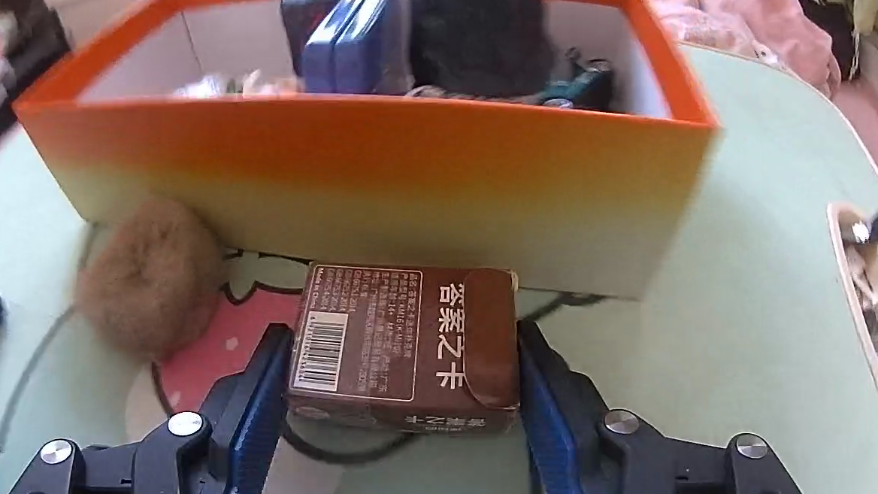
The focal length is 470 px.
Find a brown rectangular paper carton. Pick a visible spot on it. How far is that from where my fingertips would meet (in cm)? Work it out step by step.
Where the fingertips would meet: pixel (402, 352), depth ≈ 12.9 cm
Brown rectangular paper carton: pixel (401, 348), depth ≈ 10.5 cm
Forward = object depth - fingertip depth = 10.5 - 12.9 = -2.4 cm
Right of the fingertips ≈ 0.0 cm
Down from the fingertips ≈ -0.8 cm
Distance = √(forward² + right² + down²) = √((-2.4)² + 0.0² + (-0.8)²) = 2.5 cm
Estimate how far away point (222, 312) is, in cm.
15.9
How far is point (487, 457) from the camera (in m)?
0.119
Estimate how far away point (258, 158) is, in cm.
13.4
